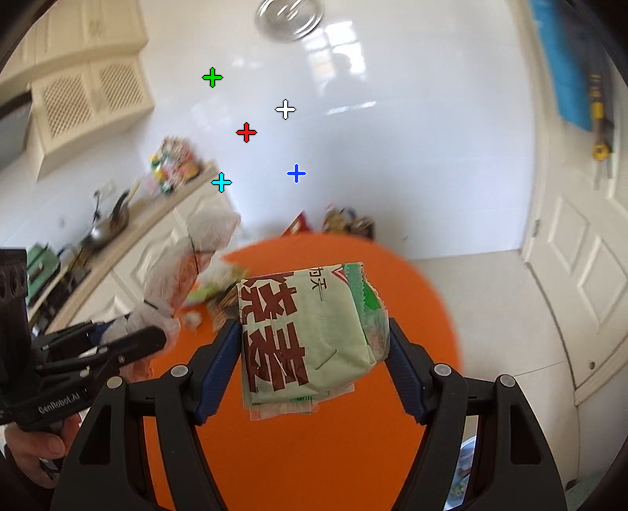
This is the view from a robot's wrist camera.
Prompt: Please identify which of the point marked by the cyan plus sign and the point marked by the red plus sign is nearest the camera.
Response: That would be the point marked by the red plus sign.

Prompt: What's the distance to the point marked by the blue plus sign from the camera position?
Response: It's roughly 121.1 centimeters from the lens.

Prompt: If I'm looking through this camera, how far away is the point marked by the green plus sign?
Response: 92.3 centimeters.

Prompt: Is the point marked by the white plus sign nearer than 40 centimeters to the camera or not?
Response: No.

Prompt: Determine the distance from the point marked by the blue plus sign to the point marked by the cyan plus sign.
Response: Just about 46.5 centimeters.

